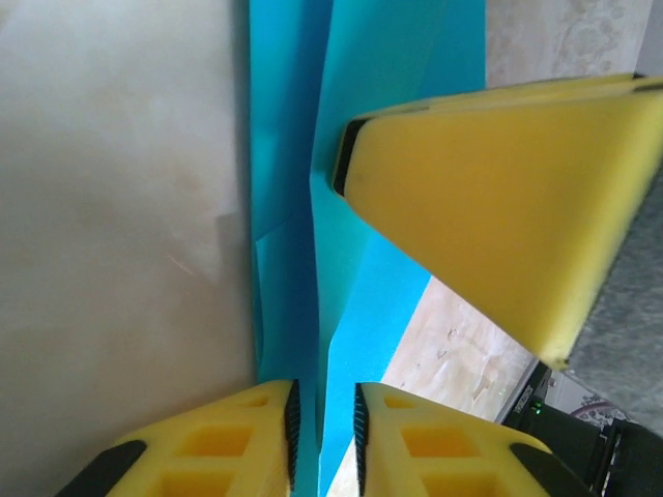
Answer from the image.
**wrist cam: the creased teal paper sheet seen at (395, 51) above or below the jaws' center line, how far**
Up by 0.073 meters

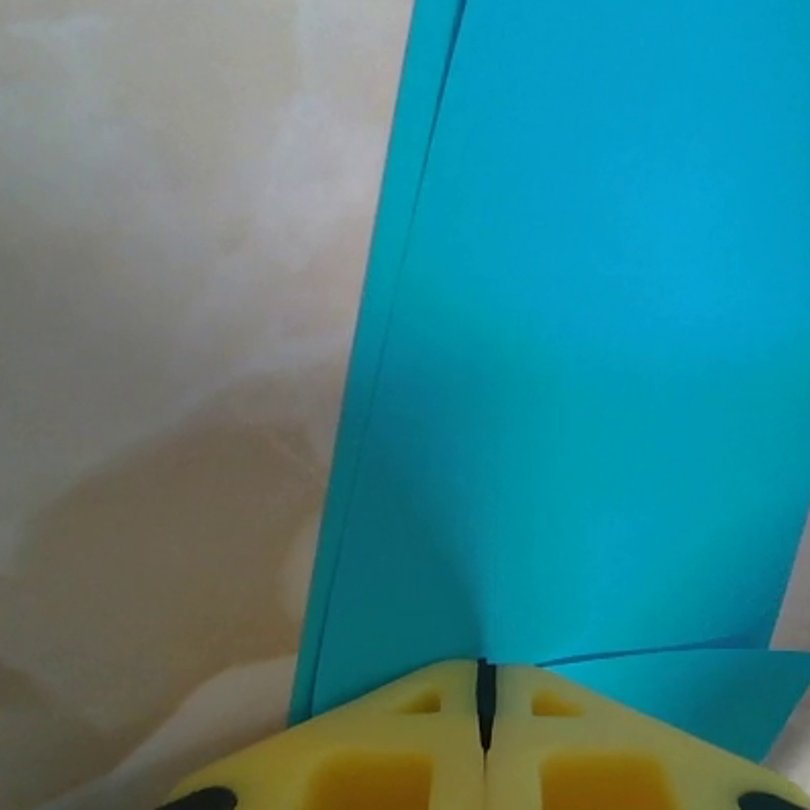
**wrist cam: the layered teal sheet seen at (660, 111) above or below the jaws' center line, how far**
Up by 0.062 meters

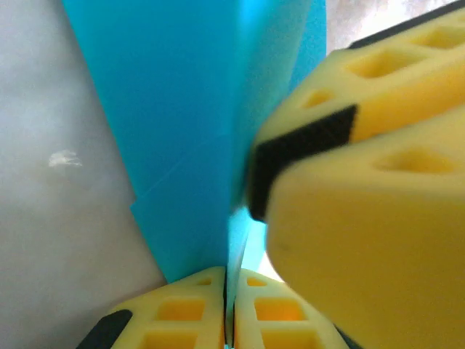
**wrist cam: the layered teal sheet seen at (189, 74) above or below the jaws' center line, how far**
Up by 0.066 meters

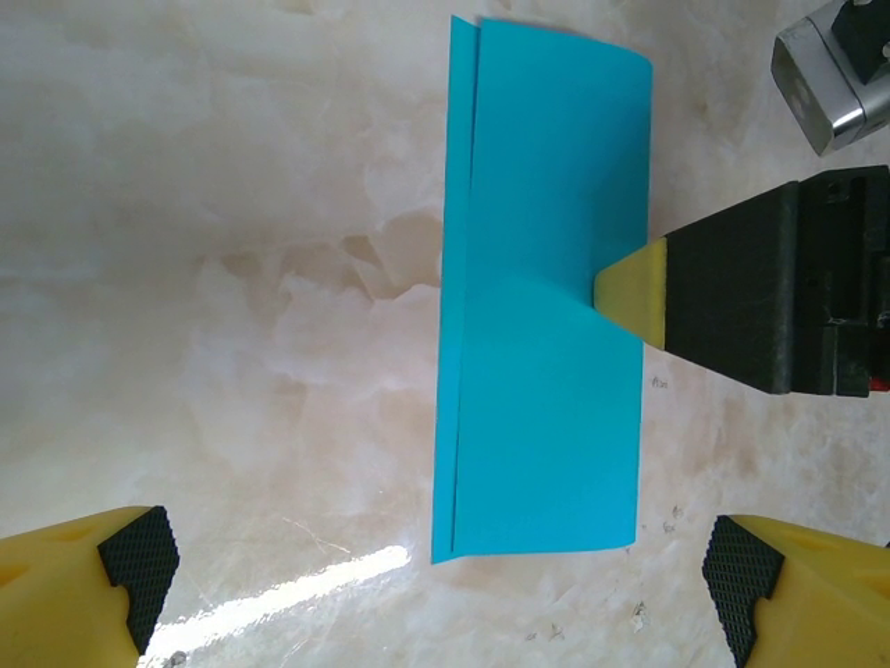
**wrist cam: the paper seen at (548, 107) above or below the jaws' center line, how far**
Up by 0.060 meters

